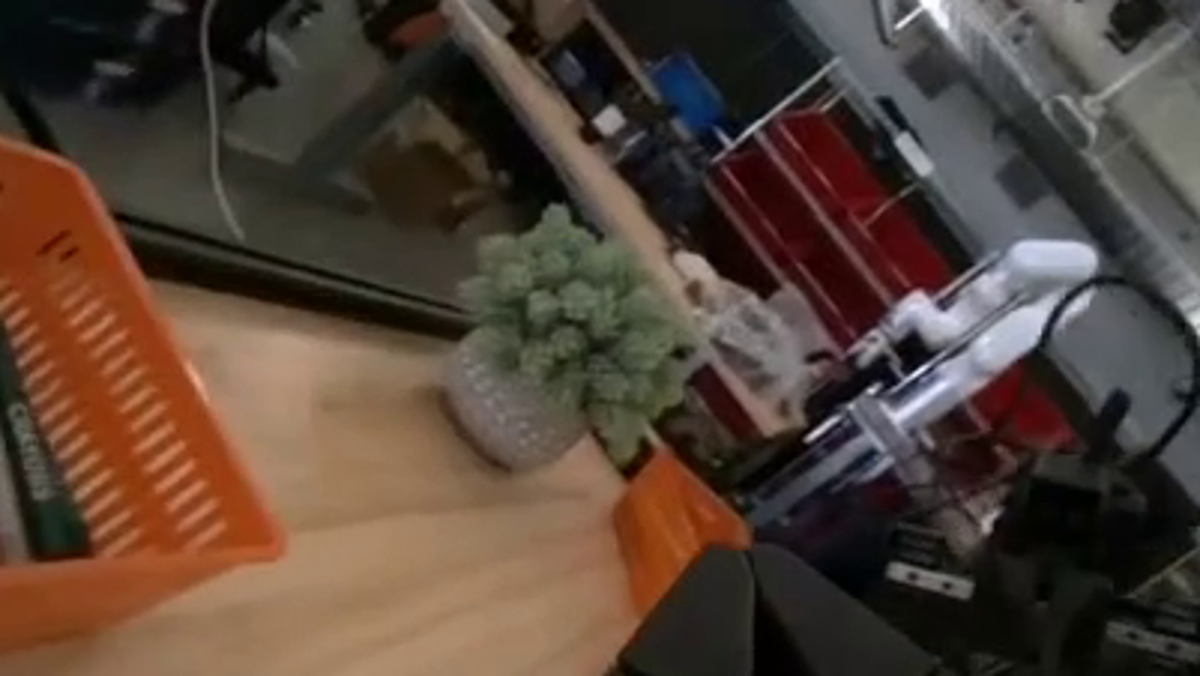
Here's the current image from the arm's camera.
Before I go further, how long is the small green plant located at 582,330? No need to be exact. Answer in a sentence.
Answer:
The true length of the small green plant located at 582,330, not its pixel size, is 6 inches.
